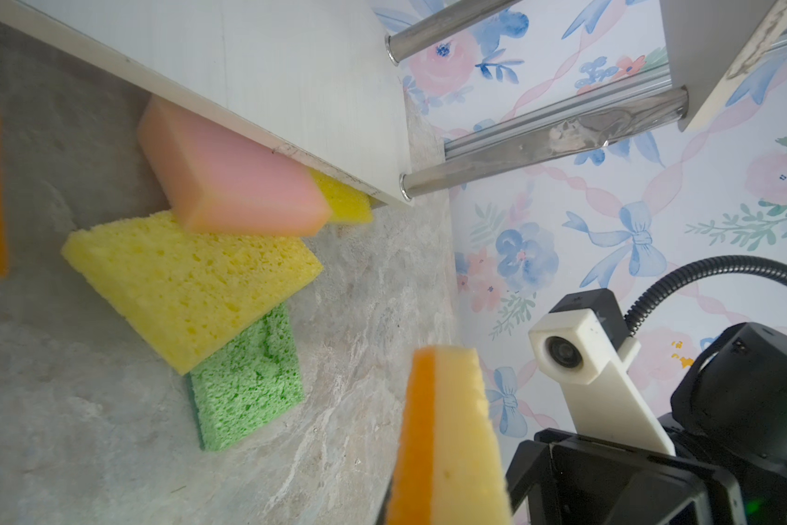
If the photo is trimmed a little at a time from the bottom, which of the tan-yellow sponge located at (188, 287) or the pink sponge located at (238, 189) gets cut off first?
the tan-yellow sponge
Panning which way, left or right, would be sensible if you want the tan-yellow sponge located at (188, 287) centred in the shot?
left
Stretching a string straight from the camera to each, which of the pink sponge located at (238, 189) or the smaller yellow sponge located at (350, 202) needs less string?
the pink sponge
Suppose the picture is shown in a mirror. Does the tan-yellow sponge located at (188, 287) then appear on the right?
yes
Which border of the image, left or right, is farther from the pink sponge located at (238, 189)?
right
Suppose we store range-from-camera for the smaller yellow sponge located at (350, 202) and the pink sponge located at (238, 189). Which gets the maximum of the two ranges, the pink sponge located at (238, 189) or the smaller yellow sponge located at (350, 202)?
the smaller yellow sponge
